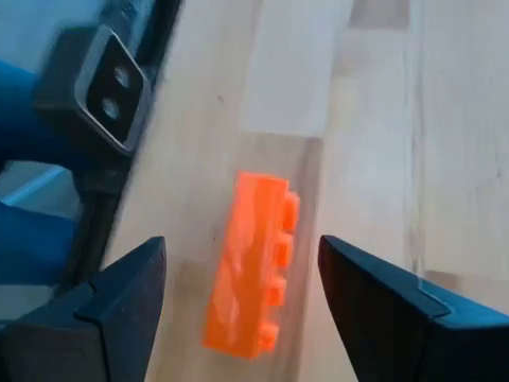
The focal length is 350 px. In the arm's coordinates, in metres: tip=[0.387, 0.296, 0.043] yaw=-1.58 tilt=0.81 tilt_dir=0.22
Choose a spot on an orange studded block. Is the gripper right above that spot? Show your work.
Orange studded block: pixel (251, 264)
Spot straight below the gripper: (251, 260)
Offset right in the picture ≈ 0.000 m
Offset up in the picture ≈ -0.001 m
Picture right, in the arm's axes = (cos(yaw), sin(yaw)) = (cos(-1.58), sin(-1.58)) = (-0.009, -1.000)
Picture up, in the arm's axes = (-sin(yaw), cos(yaw)) = (1.000, -0.009)
Move = offset right × picture right + offset up × picture up = 0.000 × (-0.009, -1.000) + (-0.001) × (1.000, -0.009) = (-0.001, 0.000) m
Goal = tip + move = (0.387, 0.296) + (-0.001, 0.000) = (0.386, 0.296) m
Distance to move = √((-0.001)² + 0.000²) = 0.001 m
Lined up (within 0.02 m)? 0.001 < 0.02, so yes
